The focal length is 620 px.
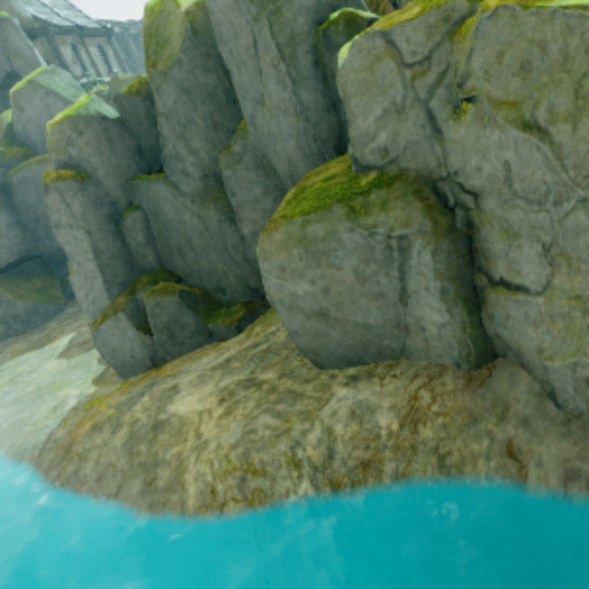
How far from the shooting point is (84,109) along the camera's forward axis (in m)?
16.4

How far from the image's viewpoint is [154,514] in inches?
421

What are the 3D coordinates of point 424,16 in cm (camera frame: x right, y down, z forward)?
(173, -341, 855)

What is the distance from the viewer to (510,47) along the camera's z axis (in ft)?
23.5

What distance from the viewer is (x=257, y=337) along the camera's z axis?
45.2ft

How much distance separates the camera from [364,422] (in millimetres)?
9334

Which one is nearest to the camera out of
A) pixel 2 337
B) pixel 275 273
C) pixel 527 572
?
pixel 527 572

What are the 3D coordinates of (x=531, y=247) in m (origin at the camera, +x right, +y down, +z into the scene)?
(2.88, -0.57, 7.40)

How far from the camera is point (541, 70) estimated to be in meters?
6.74

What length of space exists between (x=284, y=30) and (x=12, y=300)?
2243 centimetres

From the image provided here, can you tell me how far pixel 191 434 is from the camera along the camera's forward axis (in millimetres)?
11202

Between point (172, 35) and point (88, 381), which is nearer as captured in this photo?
point (172, 35)

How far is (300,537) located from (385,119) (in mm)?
6188

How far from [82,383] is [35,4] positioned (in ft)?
127

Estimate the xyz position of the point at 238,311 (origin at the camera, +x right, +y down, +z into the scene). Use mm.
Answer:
(-1186, 509, 15068)

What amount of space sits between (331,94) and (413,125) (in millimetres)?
3001

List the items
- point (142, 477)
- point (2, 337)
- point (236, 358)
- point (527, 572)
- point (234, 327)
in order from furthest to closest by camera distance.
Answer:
point (2, 337) → point (234, 327) → point (236, 358) → point (142, 477) → point (527, 572)

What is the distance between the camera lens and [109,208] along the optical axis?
16.5 m

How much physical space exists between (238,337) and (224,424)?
3.98 metres

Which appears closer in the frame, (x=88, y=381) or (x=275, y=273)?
(x=275, y=273)

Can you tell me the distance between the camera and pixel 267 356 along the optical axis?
40.7 feet

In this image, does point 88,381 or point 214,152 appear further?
point 88,381

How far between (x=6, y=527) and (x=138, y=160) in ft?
29.0
